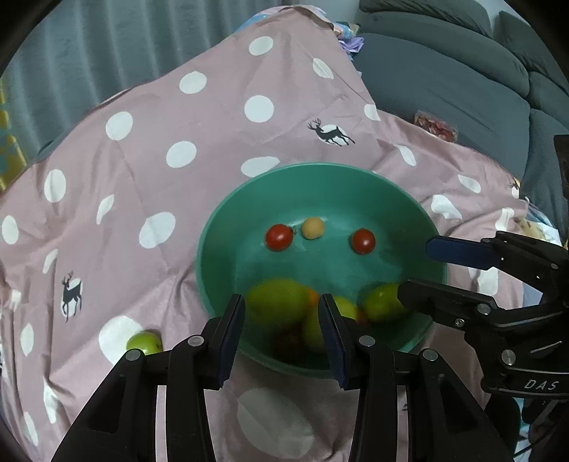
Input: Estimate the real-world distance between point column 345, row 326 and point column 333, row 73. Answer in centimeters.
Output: ~56.2 cm
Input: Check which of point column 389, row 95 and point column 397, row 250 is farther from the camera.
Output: point column 389, row 95
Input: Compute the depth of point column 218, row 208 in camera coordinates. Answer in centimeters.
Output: ~19.1 cm
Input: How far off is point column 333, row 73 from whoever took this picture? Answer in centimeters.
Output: ~40.9 cm
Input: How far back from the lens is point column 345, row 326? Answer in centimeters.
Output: ~8.6 cm
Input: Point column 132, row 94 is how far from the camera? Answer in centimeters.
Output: ~33.0 cm
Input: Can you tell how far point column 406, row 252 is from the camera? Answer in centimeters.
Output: ~19.8 cm
